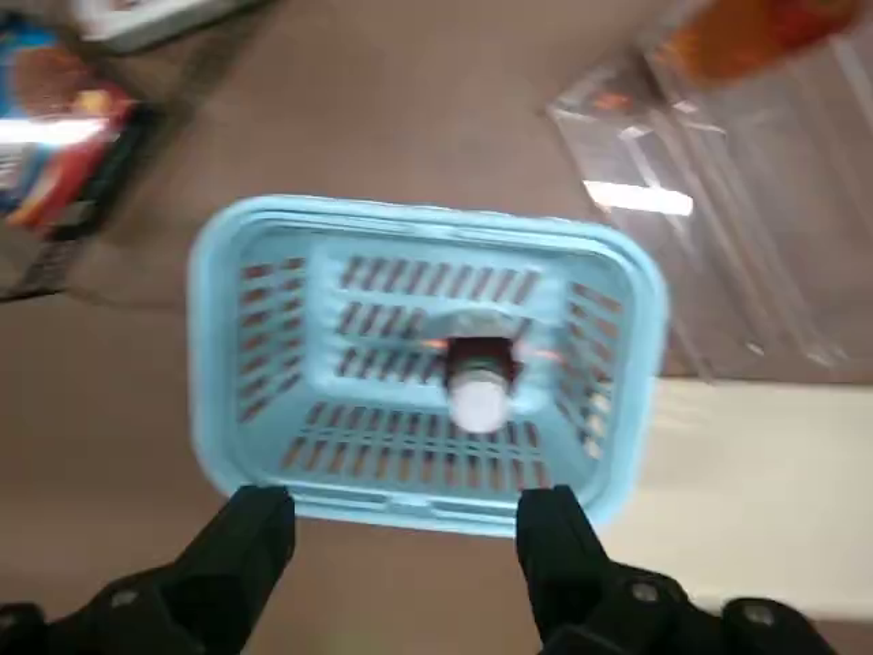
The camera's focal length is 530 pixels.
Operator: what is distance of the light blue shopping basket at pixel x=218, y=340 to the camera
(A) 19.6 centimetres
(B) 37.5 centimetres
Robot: B
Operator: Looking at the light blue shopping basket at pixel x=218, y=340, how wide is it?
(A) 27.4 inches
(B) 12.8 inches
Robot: B
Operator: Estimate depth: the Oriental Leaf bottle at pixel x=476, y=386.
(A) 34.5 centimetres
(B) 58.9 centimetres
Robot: A
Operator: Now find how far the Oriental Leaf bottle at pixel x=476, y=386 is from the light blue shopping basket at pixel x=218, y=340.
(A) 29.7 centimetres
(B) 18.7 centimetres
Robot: B
